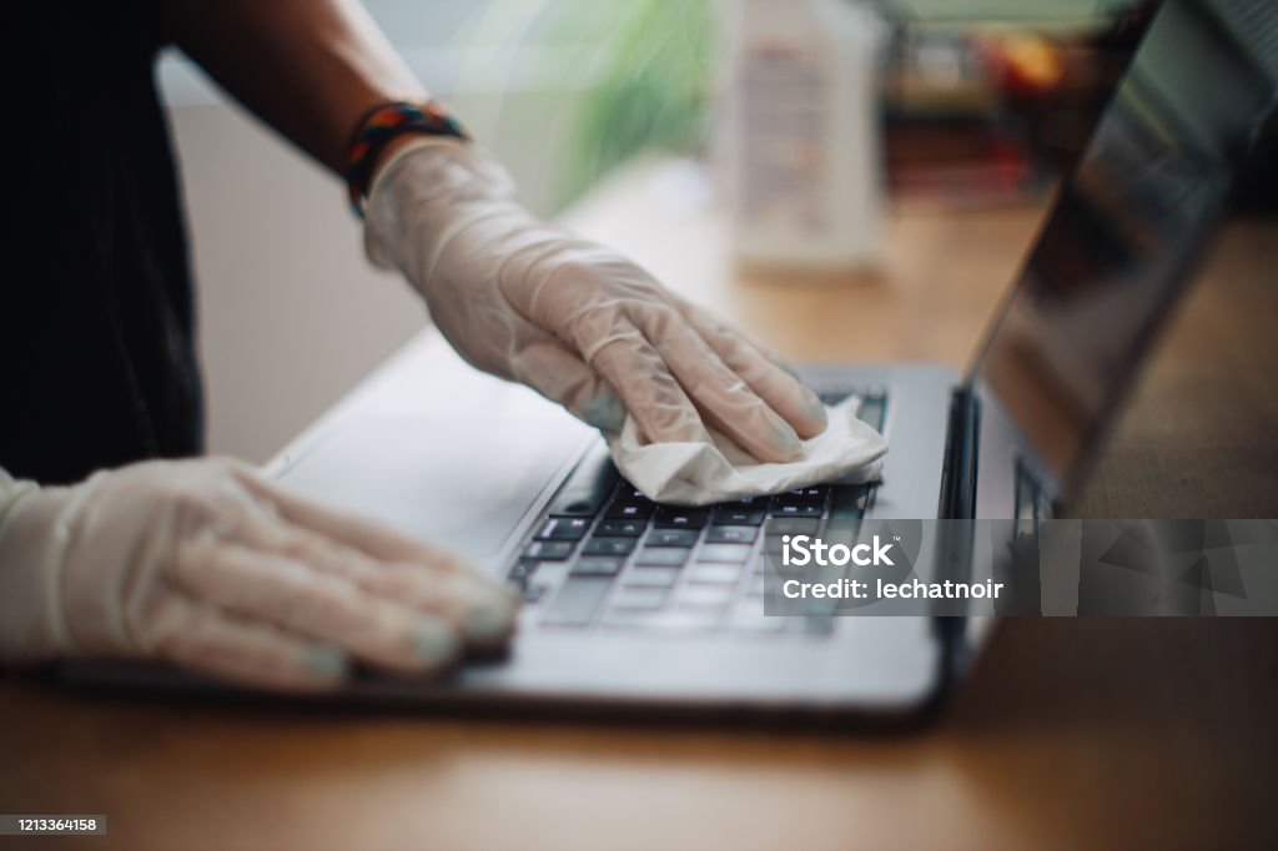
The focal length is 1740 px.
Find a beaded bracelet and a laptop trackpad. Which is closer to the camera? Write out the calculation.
Beaded bracelet: pixel (385, 135), depth ≈ 69.0 cm
Laptop trackpad: pixel (438, 473), depth ≈ 56.4 cm
Comparison: 56.4 < 69.0
Answer: laptop trackpad
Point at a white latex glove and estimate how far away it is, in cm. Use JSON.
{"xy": [572, 312], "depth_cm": 58.1}
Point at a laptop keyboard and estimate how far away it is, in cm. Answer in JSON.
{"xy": [675, 550], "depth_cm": 48.4}
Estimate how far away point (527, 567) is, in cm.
48.4
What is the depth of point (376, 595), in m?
0.44
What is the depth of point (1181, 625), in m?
0.47
